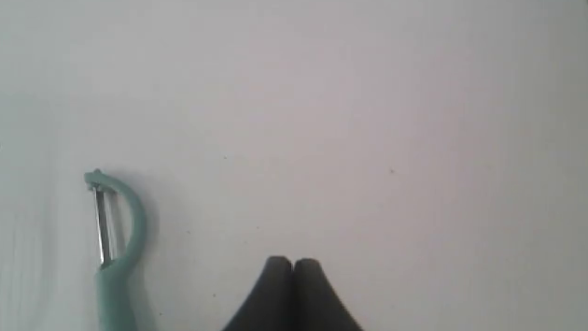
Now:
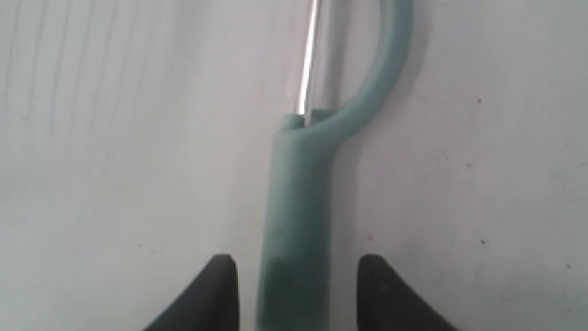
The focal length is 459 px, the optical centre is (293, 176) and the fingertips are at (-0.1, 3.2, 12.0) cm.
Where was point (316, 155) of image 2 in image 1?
[114, 277]
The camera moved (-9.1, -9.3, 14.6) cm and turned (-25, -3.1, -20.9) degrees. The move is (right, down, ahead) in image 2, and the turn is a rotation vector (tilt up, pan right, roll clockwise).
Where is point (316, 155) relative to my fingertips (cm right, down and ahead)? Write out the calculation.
In image 1: (114, 277)
Lens distortion: small
Corrected for the turn = (114, 277) rotated by (25, 3.1, 20.9) degrees = (150, 10)
Disparity in x = 150 - 316 = -166 px
Pixels from centre = 150 - 293 = -143 px
Depth = (focal length · move right - pixels from centre · move ahead) / disparity = (459 · (-9.1) - (-143) · 14.6) / (-166) = (-4176.9 - (-2087.8)) / (-166) = -2089.1 / (-166) = 12.6 cm
Right of the camera = (x - centre x) · depth / focal length = (316 - 293) · 12.6 / 459 = 0.6 cm
Down from the camera = (y - centre y) · depth / focal length = (155 - 176) · 12.6 / 459 = -0.6 cm
From the fingertips = (right, down, depth) - fingertips = (0.6, -0.6, 12.6) - (-0.1, 3.2, 12.0) = (0.7, -3.8, 0.6) cm
Between the fingers? no
